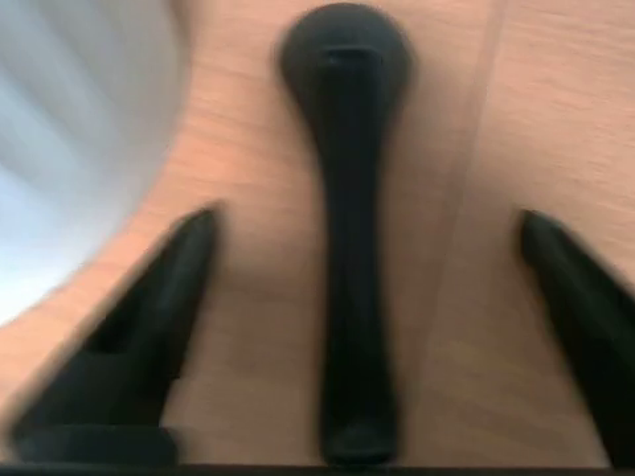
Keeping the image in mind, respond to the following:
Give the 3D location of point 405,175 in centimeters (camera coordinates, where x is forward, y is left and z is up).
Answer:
(15.3, -3.1, 2.2)

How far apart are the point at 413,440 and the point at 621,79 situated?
6.16 inches

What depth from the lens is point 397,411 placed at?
4.86 inches

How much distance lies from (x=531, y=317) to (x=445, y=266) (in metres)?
0.031

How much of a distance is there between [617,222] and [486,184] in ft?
0.150

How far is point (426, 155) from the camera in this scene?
0.510ft

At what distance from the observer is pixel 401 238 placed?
14.5cm

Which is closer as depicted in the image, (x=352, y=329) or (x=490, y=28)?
(x=352, y=329)

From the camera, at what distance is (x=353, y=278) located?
0.430ft

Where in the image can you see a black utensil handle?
(352,265)

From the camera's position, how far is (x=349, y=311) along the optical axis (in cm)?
12.8

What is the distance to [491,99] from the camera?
163mm

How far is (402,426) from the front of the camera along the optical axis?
0.410ft

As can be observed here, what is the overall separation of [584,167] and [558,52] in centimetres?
5.3

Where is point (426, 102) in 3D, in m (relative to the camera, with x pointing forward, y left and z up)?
(0.163, -0.041, 0.051)

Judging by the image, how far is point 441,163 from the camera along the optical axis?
154 mm
